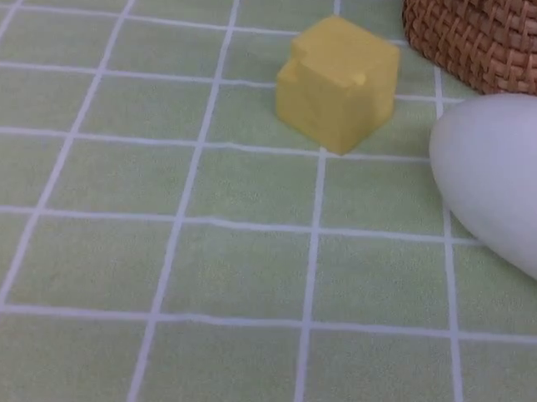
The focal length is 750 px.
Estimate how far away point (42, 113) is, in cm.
29.1
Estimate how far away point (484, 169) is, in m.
0.23
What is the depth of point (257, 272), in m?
0.25
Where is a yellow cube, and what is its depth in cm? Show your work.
Location: (335, 92)
Edges: (311, 139), (365, 31)
Apparent size = √((365 − 311)² + (139 − 31)²) = 121 px
True size ≈ 4.6 cm
Distance from the camera = focal length × true size ÷ apparent size = 750 × 4.6 ÷ 121 = 28.5 cm
